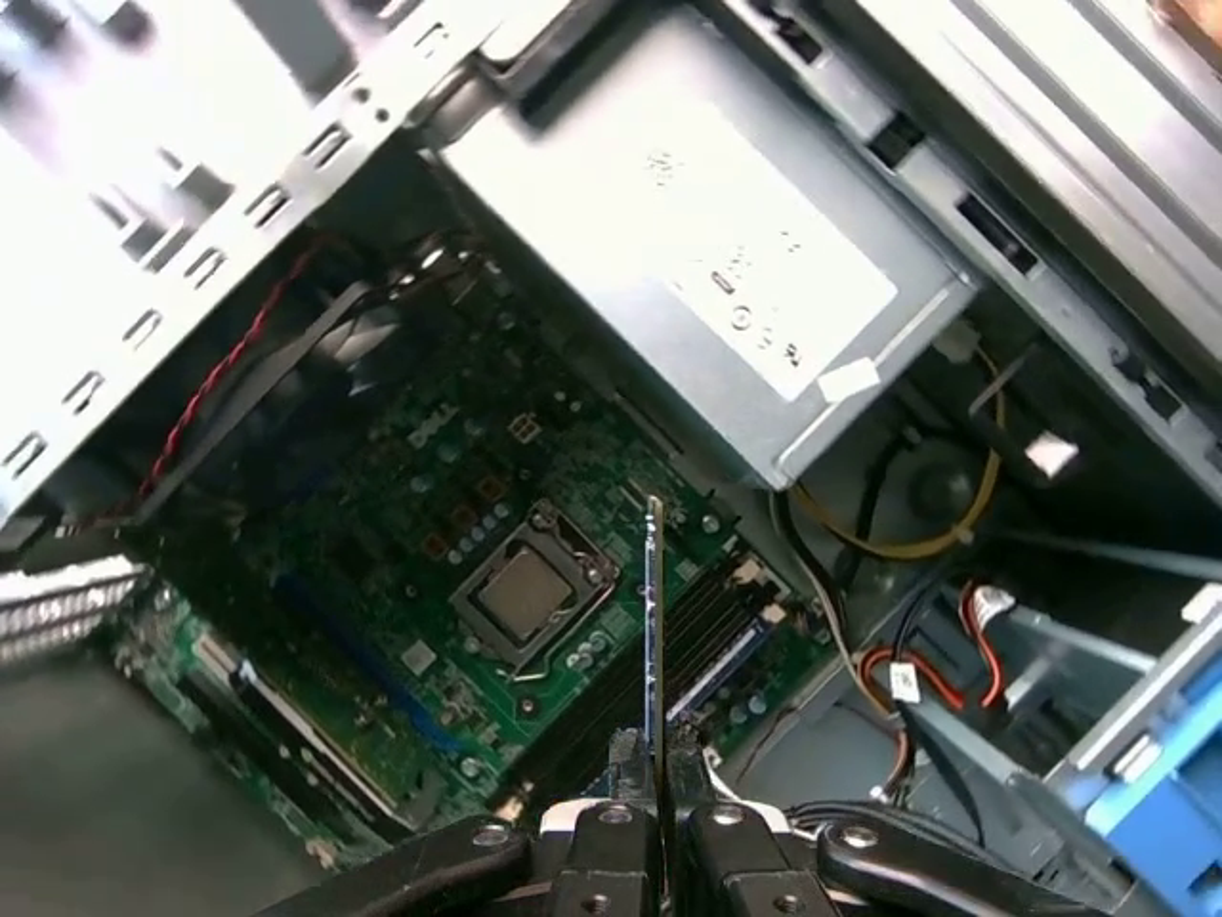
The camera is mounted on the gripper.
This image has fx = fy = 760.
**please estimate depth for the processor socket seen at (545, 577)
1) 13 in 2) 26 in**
1) 13 in

